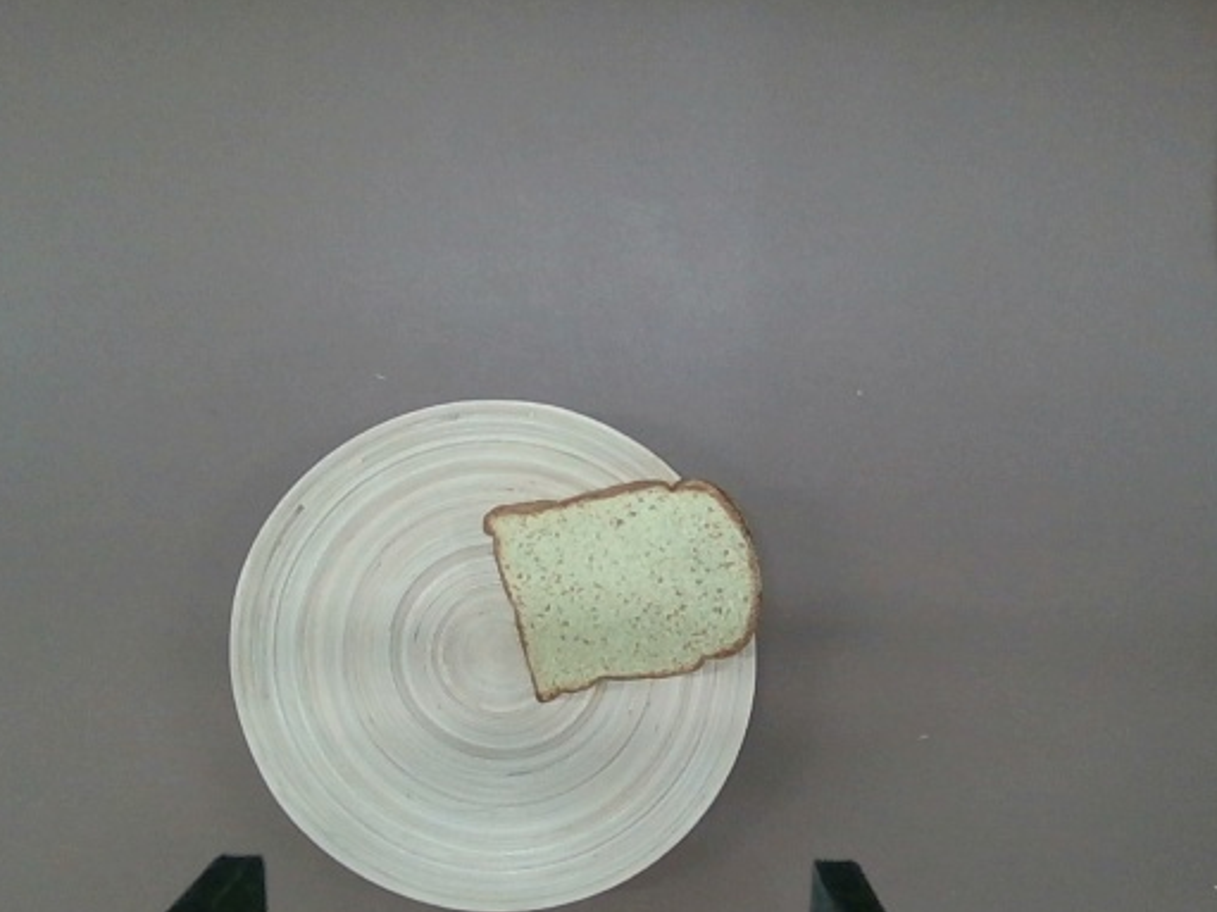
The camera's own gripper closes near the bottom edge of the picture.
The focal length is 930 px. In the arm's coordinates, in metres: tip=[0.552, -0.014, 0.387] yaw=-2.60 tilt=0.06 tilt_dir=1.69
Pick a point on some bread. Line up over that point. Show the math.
Bread: at (632, 579)
Going straight down, the gripper lands at: (597, 552)
Gap right in the image ≈ 0.019 m
Gap up in the image ≈ -0.015 m
Image right, in the arm's axes = (cos(yaw), sin(yaw)) = (cos(-2.60), sin(-2.60)) = (-0.857, -0.516)
Image up, in the arm's axes = (-sin(yaw), cos(yaw)) = (0.516, -0.857)
Move = gap right × image right + gap up × image up = 0.019 × (-0.857, -0.516) + (-0.015) × (0.516, -0.857) = (-0.024, 0.003) m
Target = tip + move = (0.552, -0.014) + (-0.024, 0.003) = (0.528, -0.011) m
Length of the move = √((-0.024)² + 0.003²) = 0.024 m
Lined up already (within 0.02 m)? 0.024 ≥ 0.02, so no
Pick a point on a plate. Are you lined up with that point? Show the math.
Plate: at (406, 744)
Going straight down, the gripper lands at: (597, 552)
Gap right in the image ≈ -0.120 m
Gap up in the image ≈ -0.119 m
Image right, in the arm's axes = (cos(yaw), sin(yaw)) = (cos(-2.60), sin(-2.60)) = (-0.857, -0.516)
Image up, in the arm's axes = (-sin(yaw), cos(yaw)) = (0.516, -0.857)
Move = gap right × image right + gap up × image up = -0.120 × (-0.857, -0.516) + (-0.119) × (0.516, -0.857) = (0.041, 0.164) m
Target = tip + move = (0.552, -0.014) + (0.041, 0.164) = (0.593, 0.150) m
Length of the move = √(0.041² + 0.164²) = 0.169 m
Lined up (within 0.02 m)? 0.169 ≥ 0.02, so no
